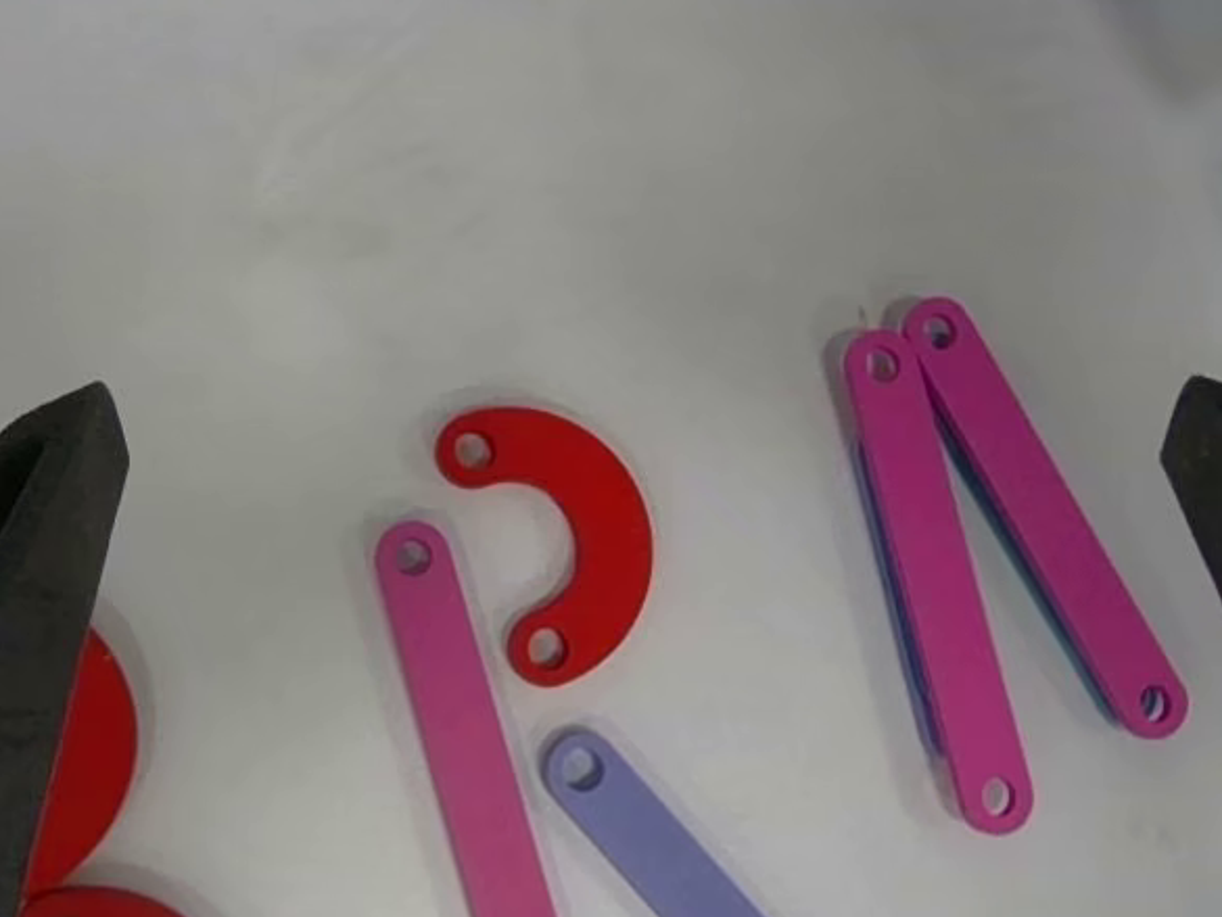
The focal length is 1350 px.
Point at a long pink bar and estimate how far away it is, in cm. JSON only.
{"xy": [1005, 454], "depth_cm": 35.0}
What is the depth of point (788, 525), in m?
0.35
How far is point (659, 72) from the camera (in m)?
0.36
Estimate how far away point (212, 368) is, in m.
0.32
